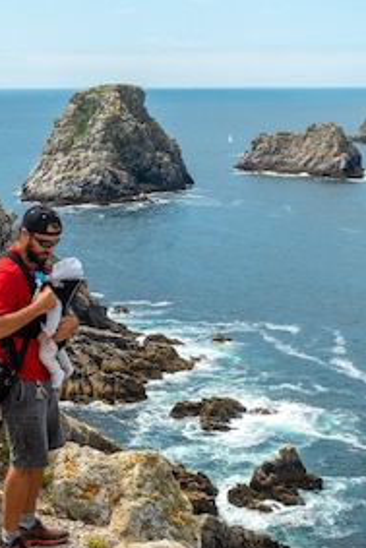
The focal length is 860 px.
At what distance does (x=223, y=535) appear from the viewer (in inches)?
1458

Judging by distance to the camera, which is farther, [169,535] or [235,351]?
[235,351]

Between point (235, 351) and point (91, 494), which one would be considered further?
point (235, 351)

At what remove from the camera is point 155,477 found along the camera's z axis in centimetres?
1502

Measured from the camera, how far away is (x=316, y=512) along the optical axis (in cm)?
4754

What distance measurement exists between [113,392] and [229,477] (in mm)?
15539

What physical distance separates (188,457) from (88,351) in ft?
61.1

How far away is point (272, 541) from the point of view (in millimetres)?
44013

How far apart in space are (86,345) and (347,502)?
95.5ft

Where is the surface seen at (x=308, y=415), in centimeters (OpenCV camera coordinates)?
(876, 986, 5984)

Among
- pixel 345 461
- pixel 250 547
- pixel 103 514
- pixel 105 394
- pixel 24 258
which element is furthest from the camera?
pixel 105 394

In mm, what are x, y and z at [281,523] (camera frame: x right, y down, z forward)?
(5329, 13496, 46448)

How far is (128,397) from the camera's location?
6368 centimetres

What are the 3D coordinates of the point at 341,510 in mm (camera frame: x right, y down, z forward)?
(8800, 13109, 47694)

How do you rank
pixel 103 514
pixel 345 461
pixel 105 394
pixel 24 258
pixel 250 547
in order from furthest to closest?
pixel 105 394, pixel 345 461, pixel 250 547, pixel 103 514, pixel 24 258

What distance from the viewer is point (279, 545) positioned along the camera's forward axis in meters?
44.1

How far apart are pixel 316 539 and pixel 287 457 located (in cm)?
623

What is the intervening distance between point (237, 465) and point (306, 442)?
18.0ft

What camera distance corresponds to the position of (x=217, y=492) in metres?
49.0

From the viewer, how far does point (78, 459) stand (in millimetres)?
14625

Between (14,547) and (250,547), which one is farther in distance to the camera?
(250,547)

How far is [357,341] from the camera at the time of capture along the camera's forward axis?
7433 centimetres

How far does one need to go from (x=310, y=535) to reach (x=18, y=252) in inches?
1526
